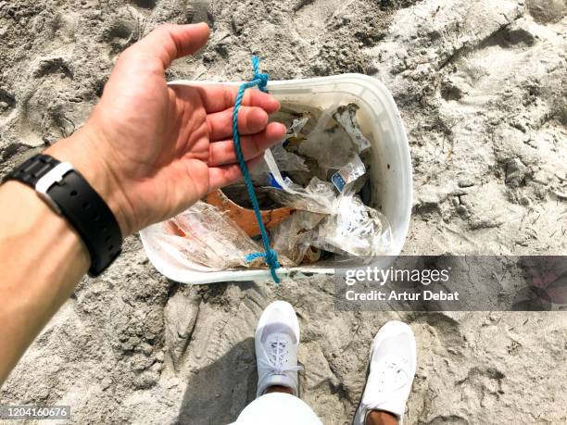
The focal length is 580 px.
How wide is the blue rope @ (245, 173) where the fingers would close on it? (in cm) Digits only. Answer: 0.7
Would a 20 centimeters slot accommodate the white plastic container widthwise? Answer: no
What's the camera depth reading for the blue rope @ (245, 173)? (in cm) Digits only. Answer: 74.1
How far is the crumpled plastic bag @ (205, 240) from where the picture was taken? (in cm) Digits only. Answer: 81.6
